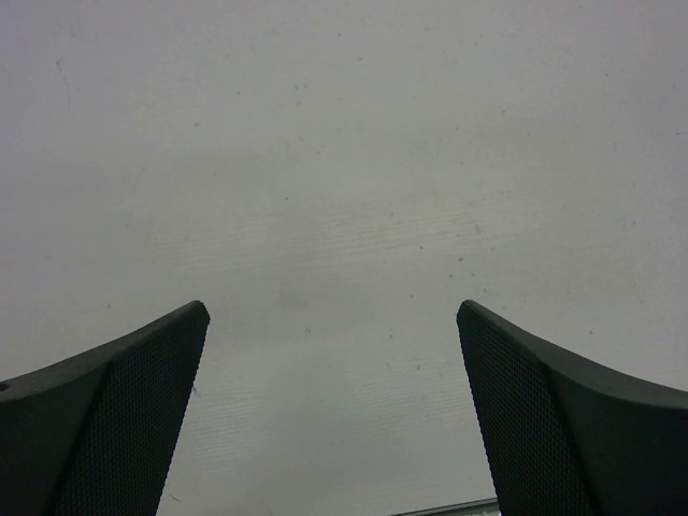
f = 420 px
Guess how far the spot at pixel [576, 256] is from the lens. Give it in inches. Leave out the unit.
13.6
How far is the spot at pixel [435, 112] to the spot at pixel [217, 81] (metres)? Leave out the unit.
0.183
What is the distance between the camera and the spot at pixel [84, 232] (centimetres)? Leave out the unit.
32.4
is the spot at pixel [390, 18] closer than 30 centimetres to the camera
no
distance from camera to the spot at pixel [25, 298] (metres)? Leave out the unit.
0.317
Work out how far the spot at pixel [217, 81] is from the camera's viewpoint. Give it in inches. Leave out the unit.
13.5
